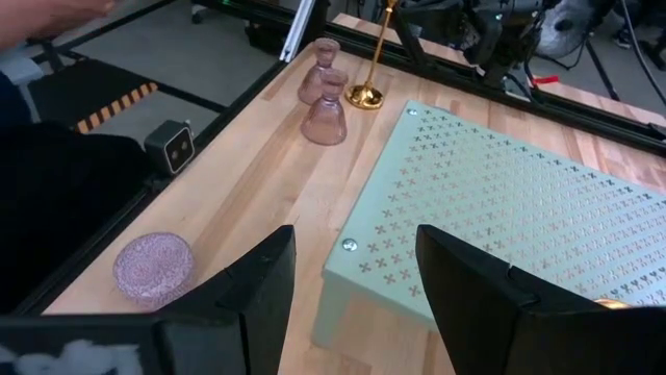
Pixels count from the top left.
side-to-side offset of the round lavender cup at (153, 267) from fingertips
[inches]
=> 6.3 inches left.
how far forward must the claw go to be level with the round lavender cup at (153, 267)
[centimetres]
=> 14.4 centimetres along the approach axis.
